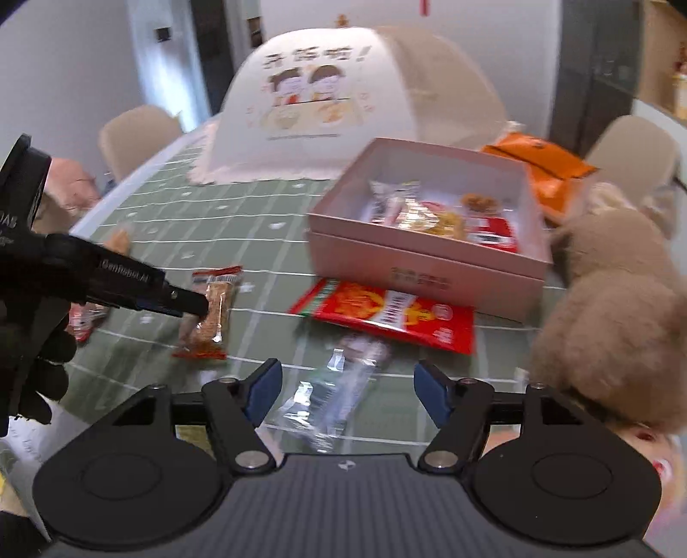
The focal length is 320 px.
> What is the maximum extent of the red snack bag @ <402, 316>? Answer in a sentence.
Measured end to end, the red snack bag @ <402, 316> is approximately 14.1 cm.
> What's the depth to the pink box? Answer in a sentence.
From where the picture was taken, the pink box is about 22.6 cm away.
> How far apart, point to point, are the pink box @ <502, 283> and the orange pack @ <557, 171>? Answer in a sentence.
In the real scene, the pink box @ <502, 283> and the orange pack @ <557, 171> are separated by 21.1 cm, point to point.
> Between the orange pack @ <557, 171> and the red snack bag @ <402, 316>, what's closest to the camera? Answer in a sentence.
The orange pack @ <557, 171> and the red snack bag @ <402, 316> differ in depth, and the closer of them is the red snack bag.
